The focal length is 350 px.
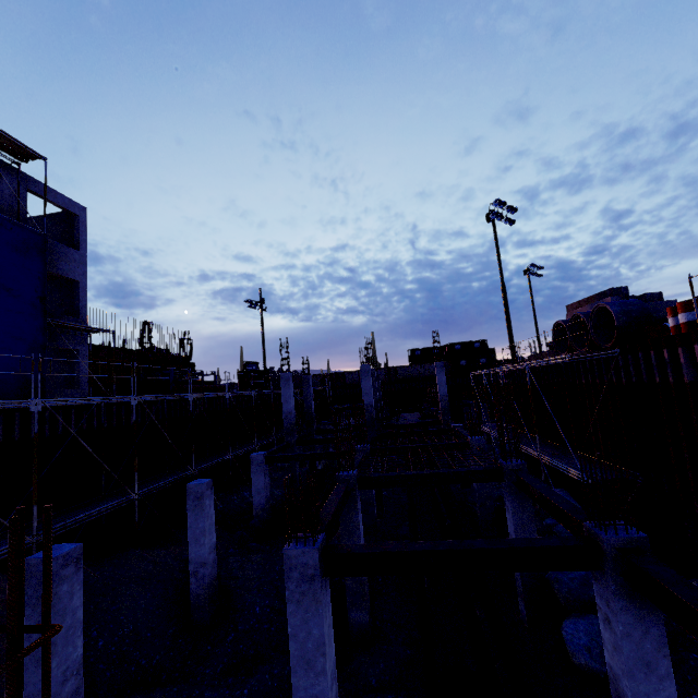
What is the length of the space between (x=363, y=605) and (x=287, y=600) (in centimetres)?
584

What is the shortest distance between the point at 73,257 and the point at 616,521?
85.0ft

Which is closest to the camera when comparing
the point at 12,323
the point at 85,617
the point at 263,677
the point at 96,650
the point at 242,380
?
the point at 263,677

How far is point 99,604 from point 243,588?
14.3 ft

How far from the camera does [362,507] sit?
15406 millimetres

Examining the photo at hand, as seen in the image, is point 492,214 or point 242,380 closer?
point 492,214

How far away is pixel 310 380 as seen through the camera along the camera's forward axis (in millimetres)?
26656

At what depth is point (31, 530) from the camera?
1071 centimetres

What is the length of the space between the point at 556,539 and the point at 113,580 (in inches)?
552

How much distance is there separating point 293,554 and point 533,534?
7552mm

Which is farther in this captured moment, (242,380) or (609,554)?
(242,380)

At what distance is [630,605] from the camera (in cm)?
509

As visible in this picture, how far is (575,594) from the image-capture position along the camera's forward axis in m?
8.65

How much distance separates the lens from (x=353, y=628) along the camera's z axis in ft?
33.7

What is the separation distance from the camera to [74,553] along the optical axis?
6.85 m

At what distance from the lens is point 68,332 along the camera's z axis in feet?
62.6

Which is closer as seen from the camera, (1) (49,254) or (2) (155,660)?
(2) (155,660)

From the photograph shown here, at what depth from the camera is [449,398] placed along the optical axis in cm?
4881

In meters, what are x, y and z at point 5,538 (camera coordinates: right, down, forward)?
(-10.07, 5.56, 10.25)

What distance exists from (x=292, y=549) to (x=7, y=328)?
53.6 feet

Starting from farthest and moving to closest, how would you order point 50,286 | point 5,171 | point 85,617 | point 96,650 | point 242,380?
point 242,380 > point 50,286 > point 5,171 > point 85,617 > point 96,650

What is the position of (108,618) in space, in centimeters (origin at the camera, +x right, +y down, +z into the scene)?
(-733, 823, 1064)

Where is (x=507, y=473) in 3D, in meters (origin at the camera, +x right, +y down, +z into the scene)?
(4.60, 3.62, 10.12)
